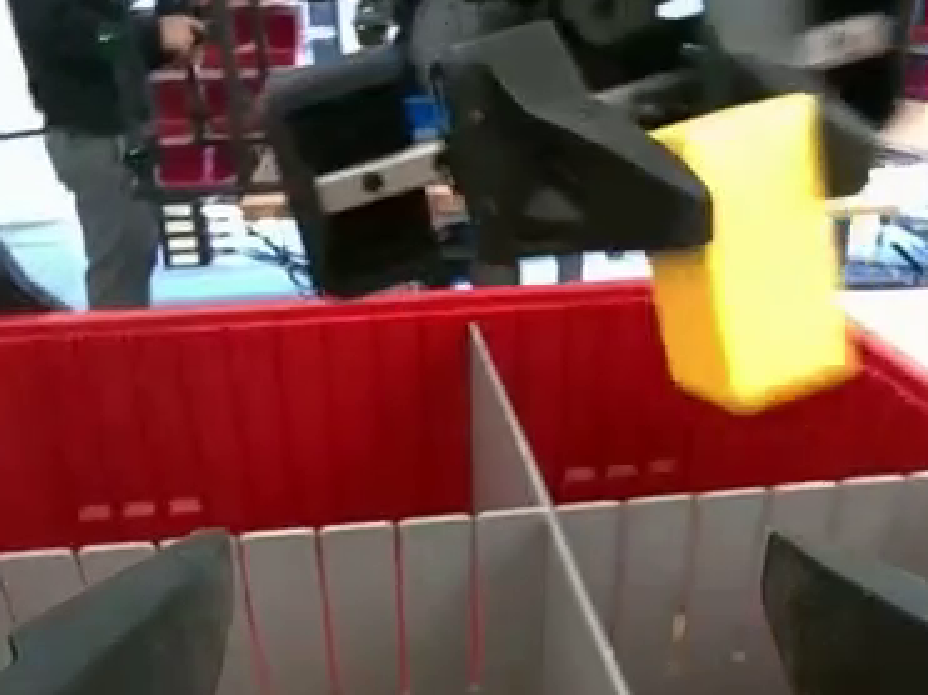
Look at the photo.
Estimate the straight-line distance from the gripper tips to the yellow block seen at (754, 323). In millimeters, please. No need to be exact. Digits only.

102

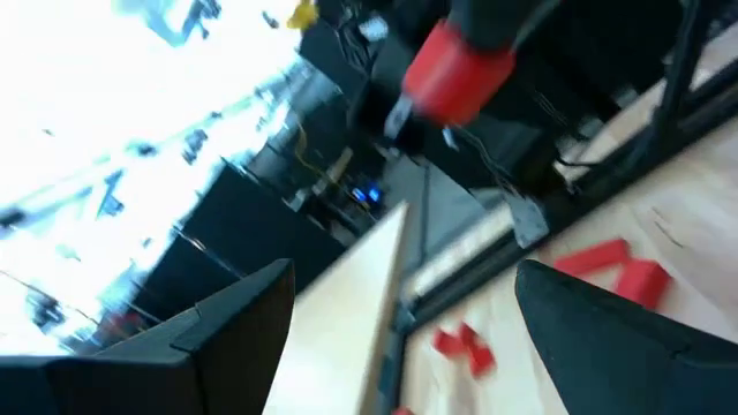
Estimate the straight-line distance from the gripper tips to the red block seen at (644, 278). In millimeters, please. No need to be exact. Digits only.

376

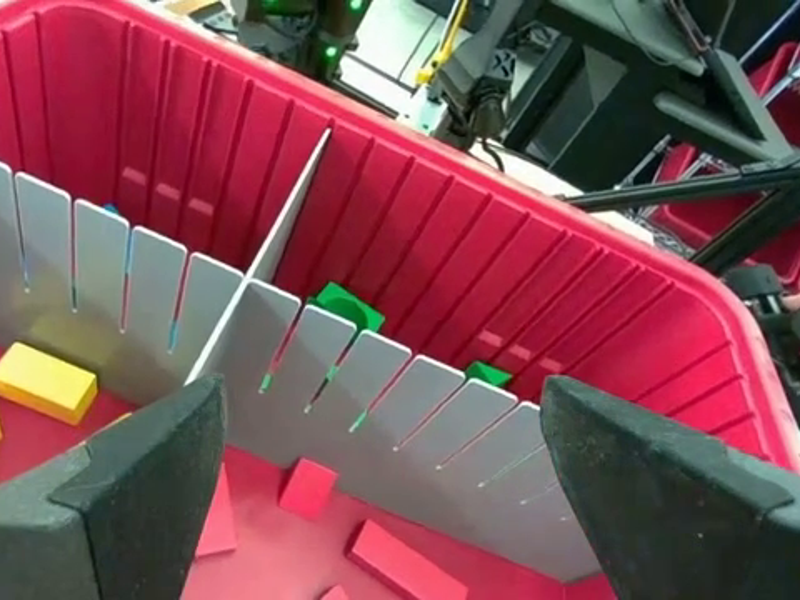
Estimate the straight-line distance from the gripper tips to the misplaced red block seen at (219, 532). In millimeters, please. No need to be exact. Digits only.

303

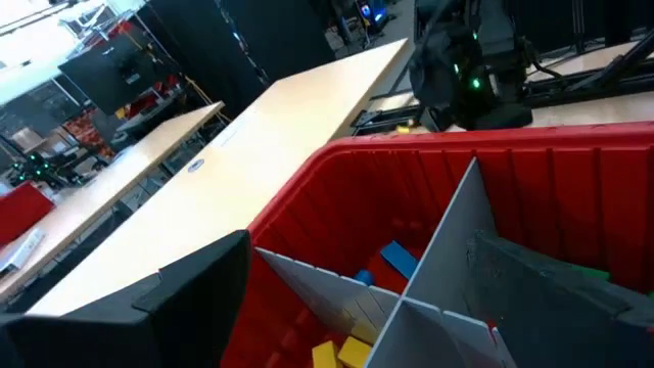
Estimate the straight-line distance from the gripper tips to the grey divider seen at (436, 284). In millimeters, please. No need to be exact. Digits only.

192

